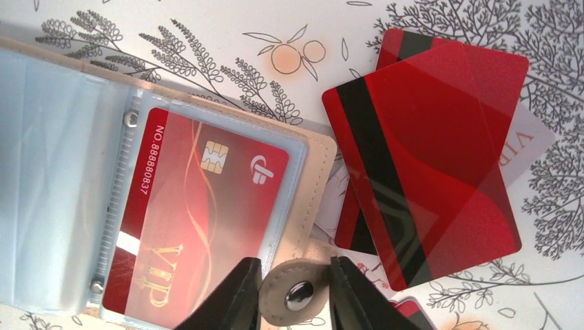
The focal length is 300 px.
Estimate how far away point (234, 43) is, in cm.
11.2
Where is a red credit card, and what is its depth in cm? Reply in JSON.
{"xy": [404, 44], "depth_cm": 10.8}
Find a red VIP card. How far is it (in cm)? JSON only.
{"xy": [209, 172], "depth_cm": 11.0}
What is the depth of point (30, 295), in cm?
11.4
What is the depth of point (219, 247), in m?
0.115
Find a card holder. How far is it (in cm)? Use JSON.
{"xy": [76, 106], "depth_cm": 10.3}
